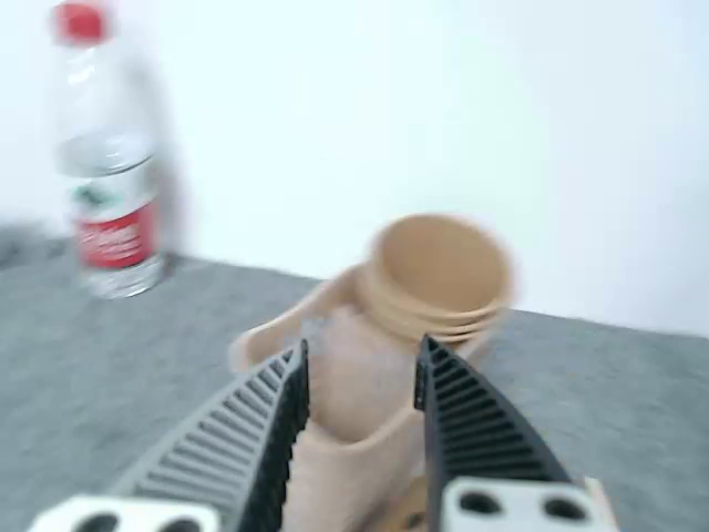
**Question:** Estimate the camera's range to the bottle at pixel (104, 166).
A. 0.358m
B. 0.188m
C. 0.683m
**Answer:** A. 0.358m

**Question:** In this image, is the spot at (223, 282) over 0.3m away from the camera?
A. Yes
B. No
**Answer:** A. Yes

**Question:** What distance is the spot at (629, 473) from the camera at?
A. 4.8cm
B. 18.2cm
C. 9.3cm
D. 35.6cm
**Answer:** D. 35.6cm

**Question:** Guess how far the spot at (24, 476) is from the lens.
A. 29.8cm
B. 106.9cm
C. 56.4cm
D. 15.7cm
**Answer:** A. 29.8cm

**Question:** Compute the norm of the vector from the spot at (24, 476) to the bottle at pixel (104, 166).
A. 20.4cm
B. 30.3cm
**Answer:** A. 20.4cm

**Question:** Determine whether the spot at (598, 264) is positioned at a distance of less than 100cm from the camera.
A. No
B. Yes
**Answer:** B. Yes

